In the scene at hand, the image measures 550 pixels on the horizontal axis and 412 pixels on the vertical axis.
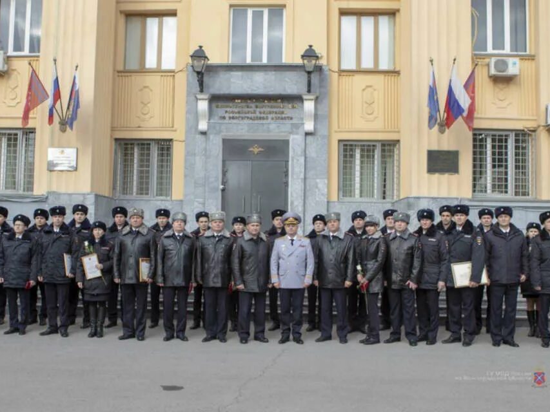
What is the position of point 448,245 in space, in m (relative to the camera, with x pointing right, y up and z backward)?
(2.68, -0.61, -10.11)

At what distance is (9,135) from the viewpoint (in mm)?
16006

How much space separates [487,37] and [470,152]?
3.13 m

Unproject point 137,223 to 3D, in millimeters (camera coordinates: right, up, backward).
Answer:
(-2193, -282, -10282)

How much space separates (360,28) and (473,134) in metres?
3.82

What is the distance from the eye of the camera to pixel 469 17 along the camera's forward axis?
49.1 feet

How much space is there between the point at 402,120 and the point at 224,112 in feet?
13.9

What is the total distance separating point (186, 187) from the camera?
51.4ft

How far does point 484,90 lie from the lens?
15.3 metres

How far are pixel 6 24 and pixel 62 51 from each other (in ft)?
7.30

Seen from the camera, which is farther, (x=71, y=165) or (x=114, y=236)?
(x=71, y=165)

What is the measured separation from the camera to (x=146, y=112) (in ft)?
52.6

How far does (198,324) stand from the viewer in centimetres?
1113

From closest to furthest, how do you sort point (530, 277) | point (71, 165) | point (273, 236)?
point (530, 277) → point (273, 236) → point (71, 165)

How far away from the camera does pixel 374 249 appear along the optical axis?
10085 millimetres

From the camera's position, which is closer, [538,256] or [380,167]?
[538,256]

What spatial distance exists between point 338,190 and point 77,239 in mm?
7168

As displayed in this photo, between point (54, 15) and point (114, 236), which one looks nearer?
point (114, 236)

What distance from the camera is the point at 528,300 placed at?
1049 centimetres

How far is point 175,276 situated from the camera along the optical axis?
10036 millimetres

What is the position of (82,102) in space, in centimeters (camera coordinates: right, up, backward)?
(-444, 241, -1493)

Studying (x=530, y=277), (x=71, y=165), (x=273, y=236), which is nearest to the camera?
(x=530, y=277)

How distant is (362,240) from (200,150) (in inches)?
254
